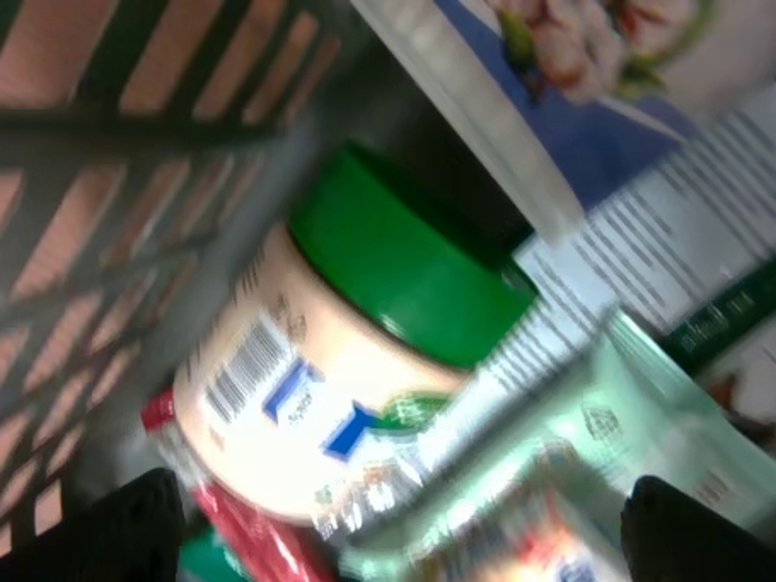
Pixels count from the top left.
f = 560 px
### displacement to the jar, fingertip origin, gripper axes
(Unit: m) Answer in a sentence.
0.004 metres to the left, 0.022 metres up and 0.032 metres forward to get there.

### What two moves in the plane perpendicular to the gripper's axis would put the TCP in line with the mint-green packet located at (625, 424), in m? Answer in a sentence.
It's 0.071 metres to the right and 0.035 metres down in the gripper's frame.

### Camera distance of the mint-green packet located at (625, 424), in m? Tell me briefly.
Somewhere near 0.170 metres.

